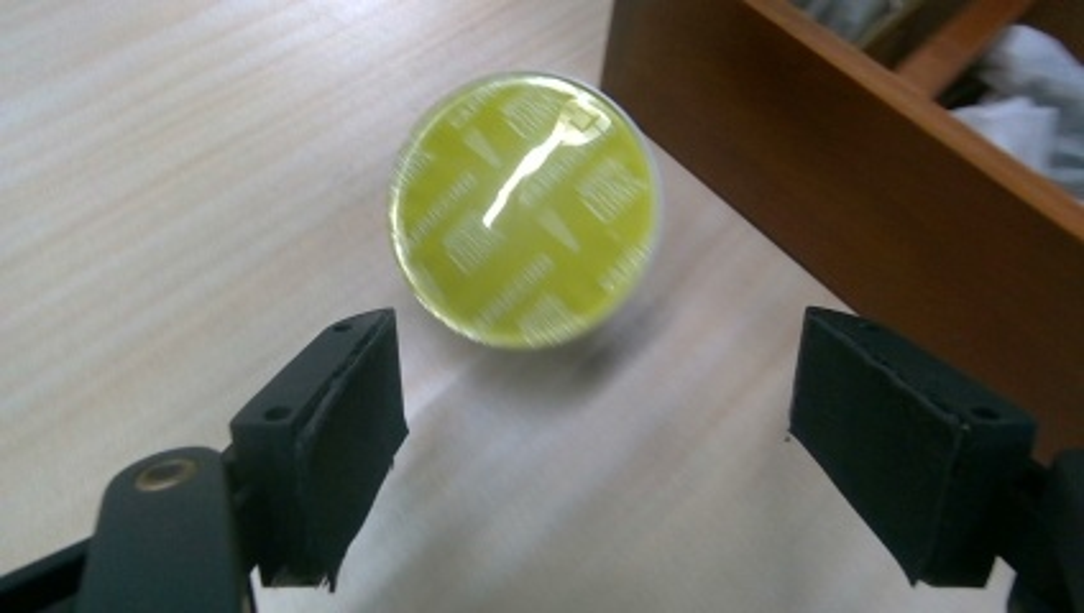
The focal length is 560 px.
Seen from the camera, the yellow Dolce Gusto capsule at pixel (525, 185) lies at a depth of 109 millimetres.
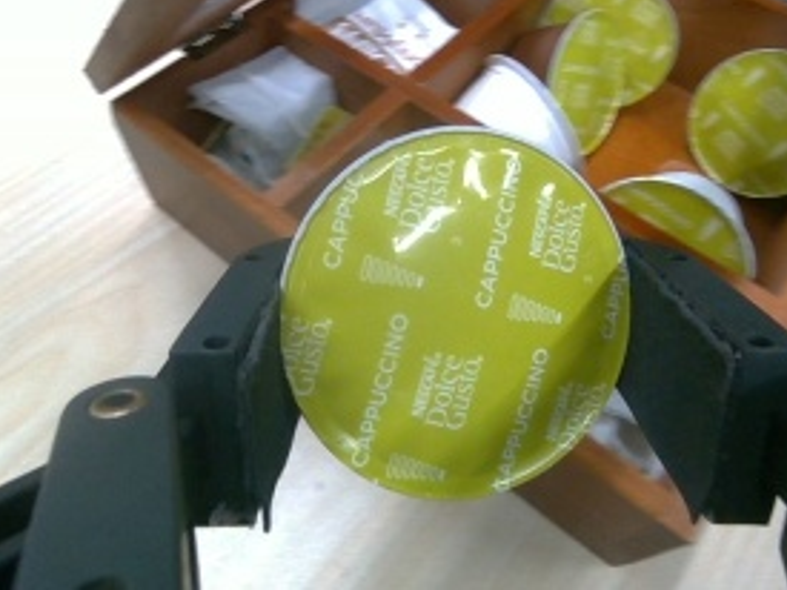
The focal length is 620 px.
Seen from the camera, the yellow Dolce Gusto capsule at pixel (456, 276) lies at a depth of 84 millimetres.
